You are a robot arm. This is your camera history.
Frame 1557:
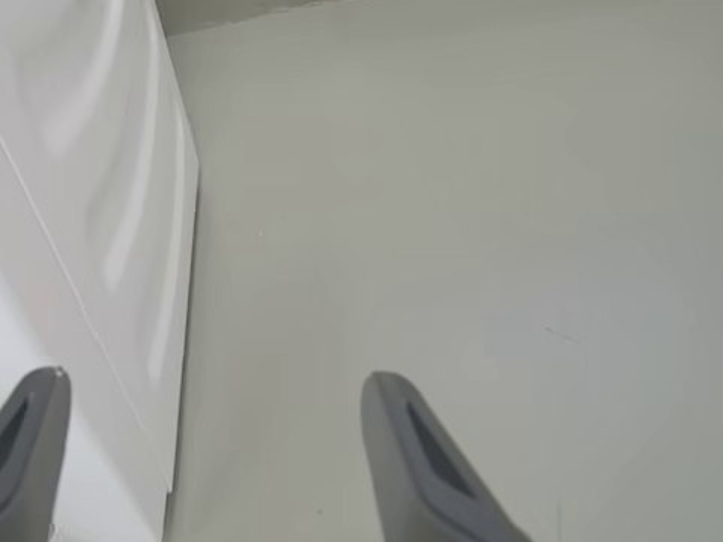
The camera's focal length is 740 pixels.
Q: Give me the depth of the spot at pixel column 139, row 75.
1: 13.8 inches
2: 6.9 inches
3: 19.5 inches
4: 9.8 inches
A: 3
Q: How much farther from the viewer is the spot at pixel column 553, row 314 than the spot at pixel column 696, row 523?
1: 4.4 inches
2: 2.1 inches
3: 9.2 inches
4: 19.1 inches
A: 1
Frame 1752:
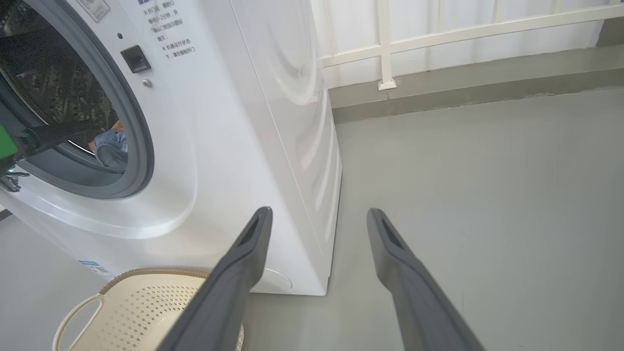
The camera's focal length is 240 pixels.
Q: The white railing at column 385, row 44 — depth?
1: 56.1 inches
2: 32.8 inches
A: 2
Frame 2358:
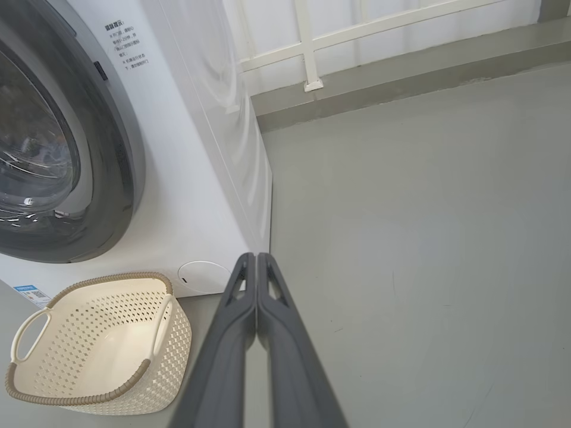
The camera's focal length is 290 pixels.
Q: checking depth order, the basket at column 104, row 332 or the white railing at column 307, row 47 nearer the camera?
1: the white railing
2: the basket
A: 2
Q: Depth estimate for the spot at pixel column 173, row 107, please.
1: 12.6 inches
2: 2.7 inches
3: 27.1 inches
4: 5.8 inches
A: 1
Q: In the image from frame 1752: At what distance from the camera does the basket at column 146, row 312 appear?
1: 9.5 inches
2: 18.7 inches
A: 2
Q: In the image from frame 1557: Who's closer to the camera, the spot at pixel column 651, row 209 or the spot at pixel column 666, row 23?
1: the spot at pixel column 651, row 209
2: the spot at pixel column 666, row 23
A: 1
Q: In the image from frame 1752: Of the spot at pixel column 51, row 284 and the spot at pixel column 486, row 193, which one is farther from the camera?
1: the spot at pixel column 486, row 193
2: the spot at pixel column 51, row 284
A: 2
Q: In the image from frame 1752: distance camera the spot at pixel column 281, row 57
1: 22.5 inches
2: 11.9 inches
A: 2
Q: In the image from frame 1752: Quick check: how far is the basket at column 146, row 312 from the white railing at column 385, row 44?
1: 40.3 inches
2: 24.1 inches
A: 1
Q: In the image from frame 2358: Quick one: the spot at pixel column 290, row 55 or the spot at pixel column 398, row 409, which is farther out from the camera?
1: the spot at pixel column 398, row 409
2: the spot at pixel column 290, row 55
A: 2
